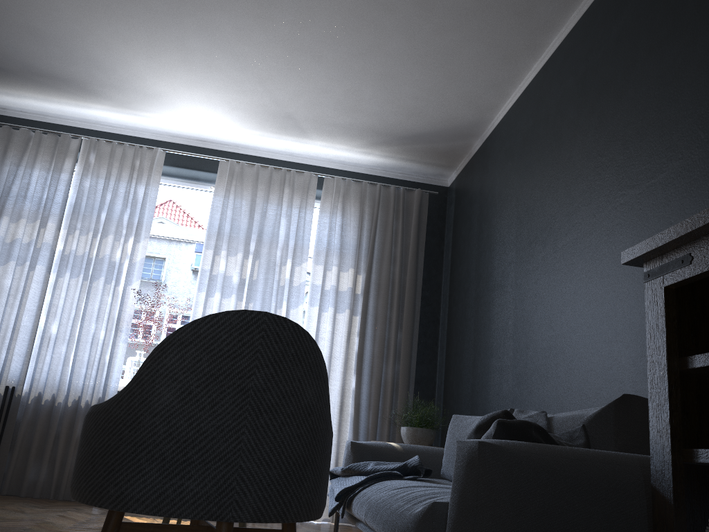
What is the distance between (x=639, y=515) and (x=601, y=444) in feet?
1.38

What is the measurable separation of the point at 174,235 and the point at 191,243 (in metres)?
0.15

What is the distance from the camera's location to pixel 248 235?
16.4ft

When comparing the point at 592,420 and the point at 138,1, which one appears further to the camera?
the point at 138,1

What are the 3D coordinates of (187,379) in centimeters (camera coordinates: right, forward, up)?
(-37, 135, -23)

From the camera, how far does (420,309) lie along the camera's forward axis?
17.4 ft

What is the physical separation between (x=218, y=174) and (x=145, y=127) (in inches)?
30.4

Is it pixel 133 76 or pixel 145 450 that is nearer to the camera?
pixel 145 450

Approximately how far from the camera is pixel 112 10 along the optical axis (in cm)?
380

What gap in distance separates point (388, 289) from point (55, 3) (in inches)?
121

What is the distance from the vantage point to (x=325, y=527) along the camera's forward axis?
430cm

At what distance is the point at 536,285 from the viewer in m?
3.49

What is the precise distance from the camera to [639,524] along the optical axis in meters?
1.62

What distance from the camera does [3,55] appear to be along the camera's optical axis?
440cm

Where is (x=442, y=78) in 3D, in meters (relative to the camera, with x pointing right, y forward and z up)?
(0.59, 4.15, 1.33)

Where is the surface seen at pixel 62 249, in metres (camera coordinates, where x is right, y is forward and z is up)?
(-2.25, 4.74, 0.21)

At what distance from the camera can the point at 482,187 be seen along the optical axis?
15.4 ft

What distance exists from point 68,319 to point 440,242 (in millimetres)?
3118

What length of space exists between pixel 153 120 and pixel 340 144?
157 cm

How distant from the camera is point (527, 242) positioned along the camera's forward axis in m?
3.69

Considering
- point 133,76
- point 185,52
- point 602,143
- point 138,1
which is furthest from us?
point 133,76

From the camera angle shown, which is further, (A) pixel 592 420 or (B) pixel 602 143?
(B) pixel 602 143

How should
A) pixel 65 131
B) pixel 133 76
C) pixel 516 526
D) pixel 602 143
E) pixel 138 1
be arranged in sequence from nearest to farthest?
pixel 516 526 → pixel 602 143 → pixel 138 1 → pixel 133 76 → pixel 65 131
